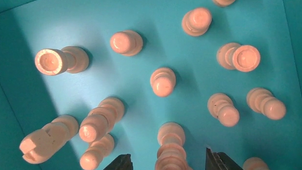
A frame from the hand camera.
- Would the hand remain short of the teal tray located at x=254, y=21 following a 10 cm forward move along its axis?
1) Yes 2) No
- 2)
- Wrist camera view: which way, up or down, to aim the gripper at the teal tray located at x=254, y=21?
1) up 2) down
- 1)
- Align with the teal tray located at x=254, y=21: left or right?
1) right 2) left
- 1)
